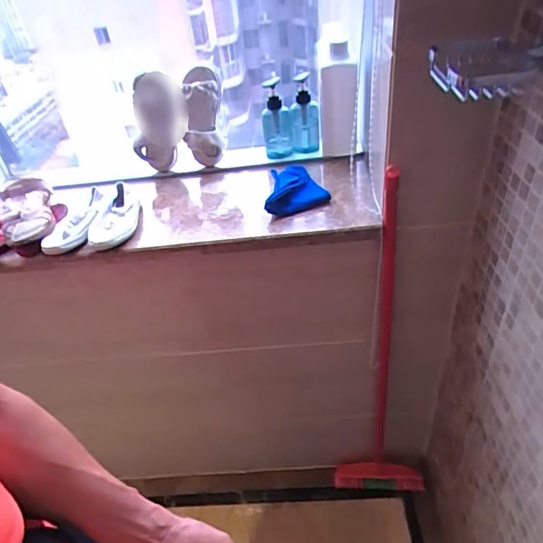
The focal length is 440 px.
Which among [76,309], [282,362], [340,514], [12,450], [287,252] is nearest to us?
[12,450]

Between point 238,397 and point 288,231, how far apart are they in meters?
0.506

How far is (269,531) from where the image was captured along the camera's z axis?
1.200 metres

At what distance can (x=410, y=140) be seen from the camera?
69.2cm

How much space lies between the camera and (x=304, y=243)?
784 mm

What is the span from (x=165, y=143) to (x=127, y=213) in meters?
0.158

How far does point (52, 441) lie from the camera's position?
1.365 ft

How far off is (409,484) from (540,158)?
39.66 inches

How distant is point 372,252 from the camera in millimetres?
790

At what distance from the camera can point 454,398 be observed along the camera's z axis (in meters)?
0.947

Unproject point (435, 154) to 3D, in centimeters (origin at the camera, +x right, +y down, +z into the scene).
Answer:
(26.0, -18.5, 70.1)

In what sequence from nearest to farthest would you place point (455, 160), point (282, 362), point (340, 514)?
point (455, 160) → point (282, 362) → point (340, 514)

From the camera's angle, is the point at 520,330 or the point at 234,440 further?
the point at 234,440

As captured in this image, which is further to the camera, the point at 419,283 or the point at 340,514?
the point at 340,514

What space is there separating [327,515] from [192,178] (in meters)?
0.958

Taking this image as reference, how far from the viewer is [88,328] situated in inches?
36.96

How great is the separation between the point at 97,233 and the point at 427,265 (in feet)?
2.000

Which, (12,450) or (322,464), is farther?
(322,464)

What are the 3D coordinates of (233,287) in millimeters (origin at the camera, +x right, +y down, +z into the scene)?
(-75, 32, 867)

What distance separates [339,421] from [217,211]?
2.154 feet

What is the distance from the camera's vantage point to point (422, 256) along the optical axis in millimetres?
843

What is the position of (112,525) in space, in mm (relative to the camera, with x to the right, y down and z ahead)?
(-160, 255, 446)

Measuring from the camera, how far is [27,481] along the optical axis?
15.66 inches
